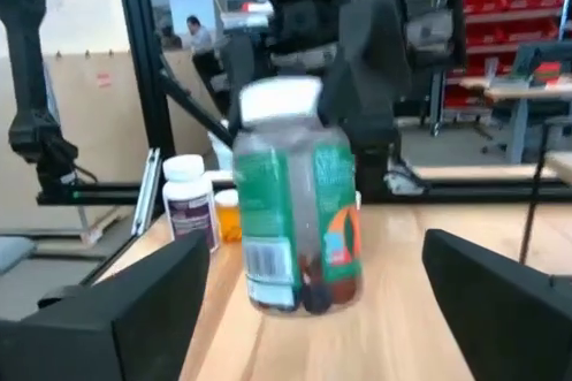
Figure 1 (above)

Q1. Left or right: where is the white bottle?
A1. left

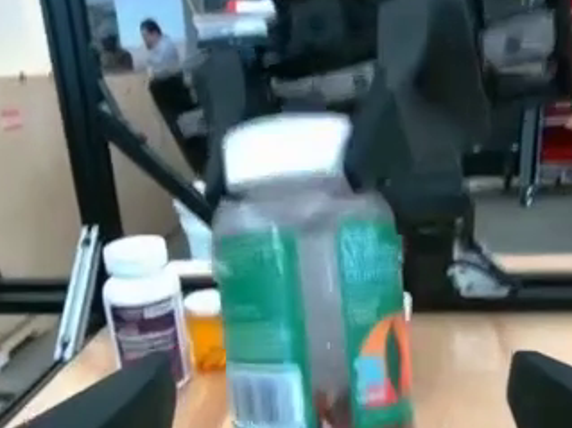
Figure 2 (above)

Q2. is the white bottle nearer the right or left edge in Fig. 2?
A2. left

